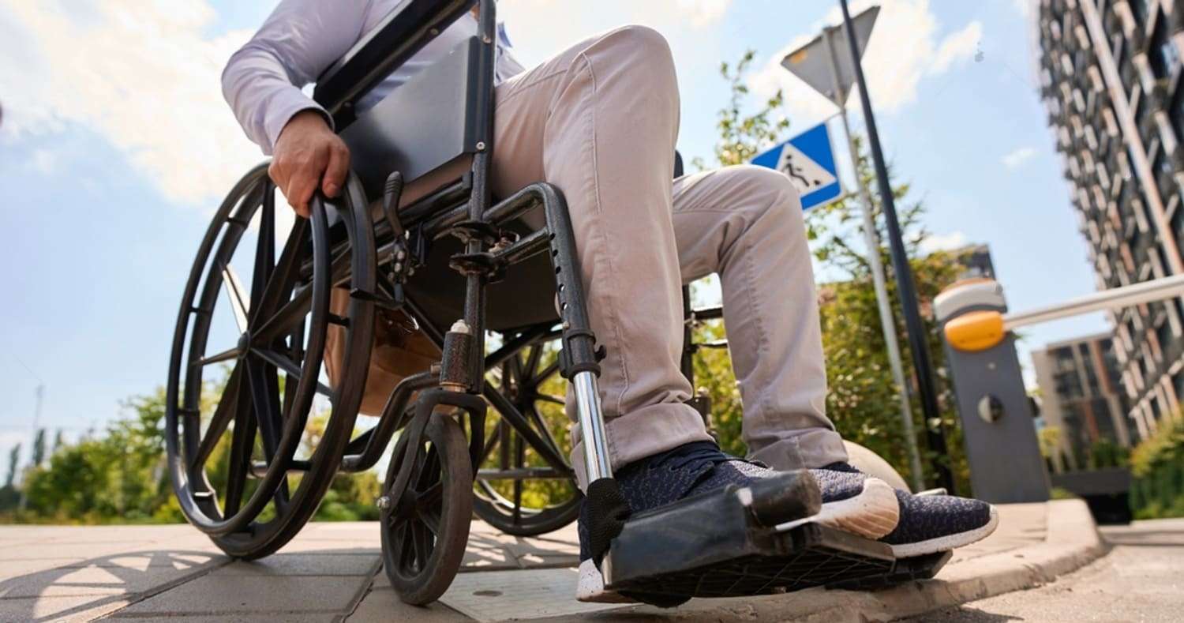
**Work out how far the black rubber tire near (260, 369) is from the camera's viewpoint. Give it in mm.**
1349

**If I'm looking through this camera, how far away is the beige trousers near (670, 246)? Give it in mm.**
875

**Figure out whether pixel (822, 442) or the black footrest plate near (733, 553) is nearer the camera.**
black footrest plate near (733, 553)

